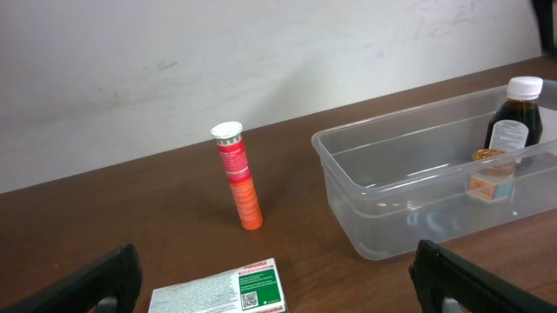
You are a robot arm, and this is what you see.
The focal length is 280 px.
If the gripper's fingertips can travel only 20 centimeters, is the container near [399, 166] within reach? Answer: No.
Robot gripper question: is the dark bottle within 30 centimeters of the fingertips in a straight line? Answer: No.
